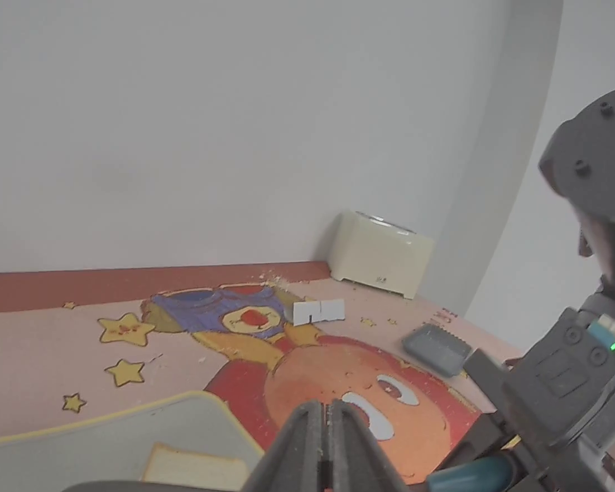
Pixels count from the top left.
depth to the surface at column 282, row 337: 39 centimeters
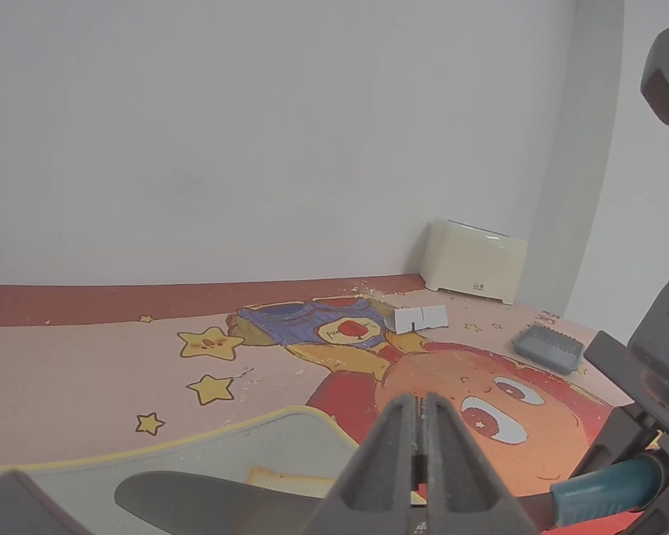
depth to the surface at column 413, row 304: 52 centimeters
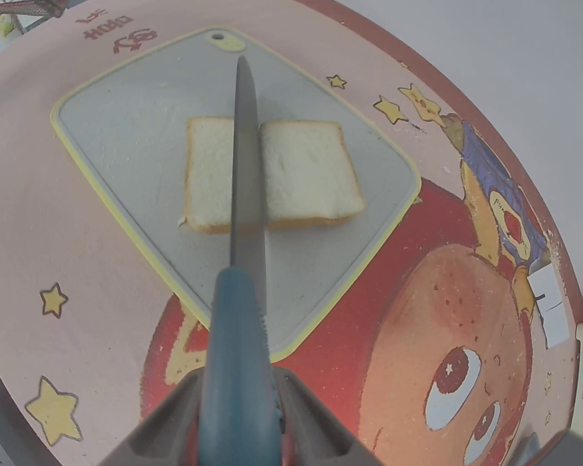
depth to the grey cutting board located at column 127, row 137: 13 centimeters
